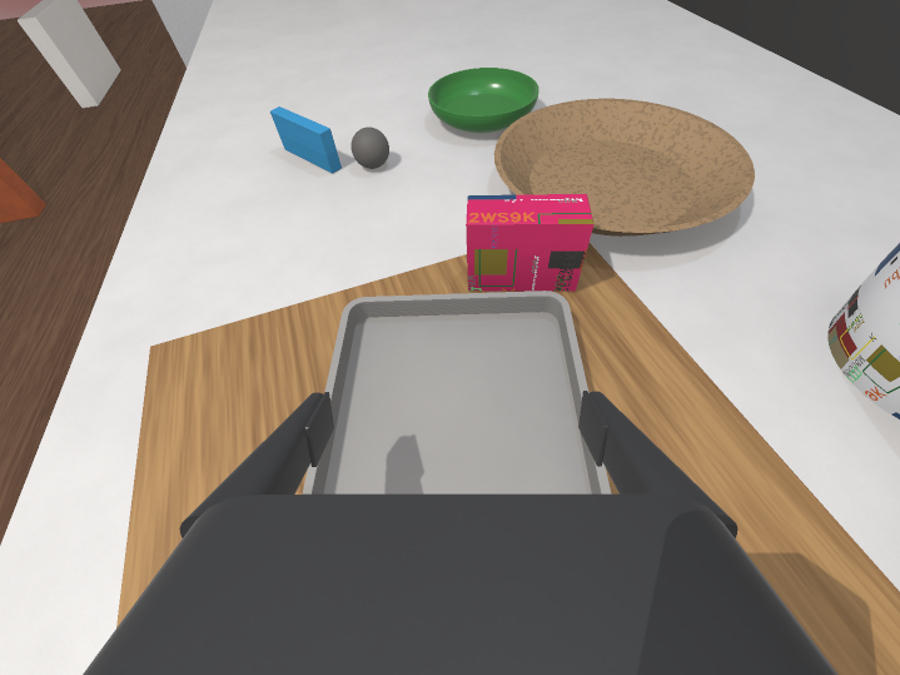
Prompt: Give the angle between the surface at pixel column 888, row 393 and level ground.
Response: 84 deg

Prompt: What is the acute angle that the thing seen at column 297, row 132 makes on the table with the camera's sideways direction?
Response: 40 deg

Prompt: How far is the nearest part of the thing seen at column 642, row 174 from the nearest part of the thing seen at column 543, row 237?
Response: 8 millimetres

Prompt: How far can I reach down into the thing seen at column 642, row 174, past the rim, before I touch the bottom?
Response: 21 millimetres

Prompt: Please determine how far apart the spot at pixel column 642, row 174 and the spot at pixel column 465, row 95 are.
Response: 190 millimetres

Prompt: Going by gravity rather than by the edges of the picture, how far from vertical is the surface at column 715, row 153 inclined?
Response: 47 deg

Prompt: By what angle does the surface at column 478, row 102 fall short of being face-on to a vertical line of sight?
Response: 0 deg

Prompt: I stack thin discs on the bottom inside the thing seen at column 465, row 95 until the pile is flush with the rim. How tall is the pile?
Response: 18 millimetres

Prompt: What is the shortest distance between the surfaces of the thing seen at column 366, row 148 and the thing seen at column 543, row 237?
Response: 127 millimetres

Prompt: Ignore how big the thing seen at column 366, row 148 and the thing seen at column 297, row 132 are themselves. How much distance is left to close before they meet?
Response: 12 millimetres

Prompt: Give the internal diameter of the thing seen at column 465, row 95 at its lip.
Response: 93 millimetres

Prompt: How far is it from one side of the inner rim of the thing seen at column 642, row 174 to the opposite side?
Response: 161 millimetres

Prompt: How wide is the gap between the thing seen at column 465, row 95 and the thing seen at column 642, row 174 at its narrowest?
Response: 10 millimetres

